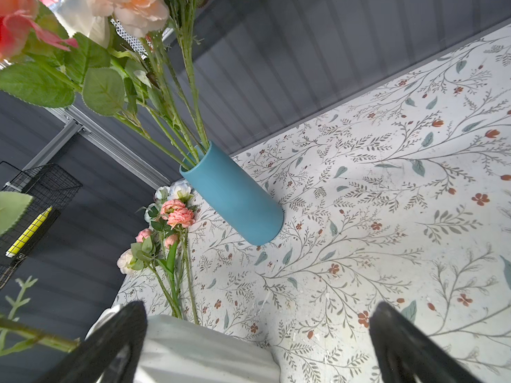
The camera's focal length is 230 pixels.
Judging by the camera image, is 'the gripper is not to the right of the white vase near [193, 359]' true or false?
Answer: false
After a quarter turn clockwise of the image, which of the blue vase near [230, 191] or the white vase near [193, 359] lies closer to the right edge?
Answer: the blue vase
If a lamp at the camera lit two equally pale objects, which would get less light, the white vase near [193, 359] or the blue vase near [230, 191]?
Answer: the blue vase
